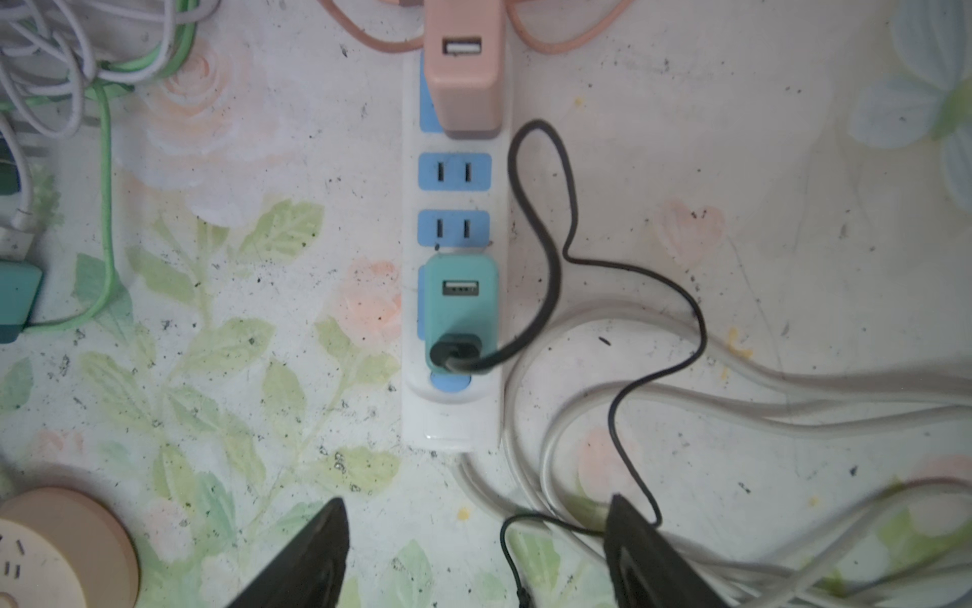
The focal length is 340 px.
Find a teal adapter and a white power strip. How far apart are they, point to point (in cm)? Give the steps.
Teal adapter: at (460, 288), depth ≈ 11.8 cm
White power strip: at (450, 421), depth ≈ 16.7 cm
Offset in the image plane ≈ 5.7 cm
Depth offset = 16.7 - 11.8 = 4.9 cm
Straight-line distance = √(offset in the image plane² + depth offset²) = √(5.7² + 4.9²) = 7.5 cm
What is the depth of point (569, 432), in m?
0.196
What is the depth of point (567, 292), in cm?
18.8
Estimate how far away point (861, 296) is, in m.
0.182
